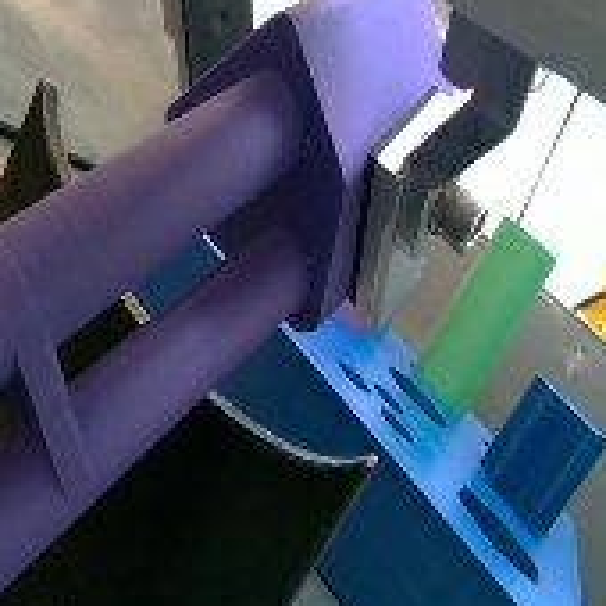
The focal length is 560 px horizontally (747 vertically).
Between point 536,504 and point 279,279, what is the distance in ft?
0.751

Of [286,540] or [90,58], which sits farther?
[90,58]

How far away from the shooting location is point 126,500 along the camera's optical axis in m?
0.131

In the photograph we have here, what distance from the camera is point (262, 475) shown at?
118 mm

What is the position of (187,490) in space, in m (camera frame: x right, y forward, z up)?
(-0.027, 0.125, -0.032)

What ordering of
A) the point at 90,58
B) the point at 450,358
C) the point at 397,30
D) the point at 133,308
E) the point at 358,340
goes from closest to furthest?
the point at 397,30 → the point at 133,308 → the point at 358,340 → the point at 450,358 → the point at 90,58

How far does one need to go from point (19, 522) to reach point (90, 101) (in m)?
0.368

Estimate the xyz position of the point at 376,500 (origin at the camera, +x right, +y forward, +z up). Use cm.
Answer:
(2.9, 22.3, -5.9)

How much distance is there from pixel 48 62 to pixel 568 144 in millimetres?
534

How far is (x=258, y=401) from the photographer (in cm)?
24.8

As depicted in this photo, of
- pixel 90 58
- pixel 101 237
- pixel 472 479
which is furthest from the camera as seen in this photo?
pixel 90 58

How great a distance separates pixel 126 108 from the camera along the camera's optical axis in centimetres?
44.1

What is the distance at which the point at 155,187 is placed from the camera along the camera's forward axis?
0.285ft

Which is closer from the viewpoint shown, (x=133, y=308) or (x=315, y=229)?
(x=315, y=229)

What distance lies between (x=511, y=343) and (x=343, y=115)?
45.2 cm

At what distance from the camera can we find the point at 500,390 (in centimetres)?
51.0

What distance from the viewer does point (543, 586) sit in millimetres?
236

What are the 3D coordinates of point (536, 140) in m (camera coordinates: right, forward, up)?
(0.253, 0.622, 0.133)

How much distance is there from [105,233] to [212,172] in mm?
20

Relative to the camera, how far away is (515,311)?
373 millimetres

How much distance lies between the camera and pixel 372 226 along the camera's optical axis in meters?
0.114

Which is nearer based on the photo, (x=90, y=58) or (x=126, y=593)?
(x=126, y=593)

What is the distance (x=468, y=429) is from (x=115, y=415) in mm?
322
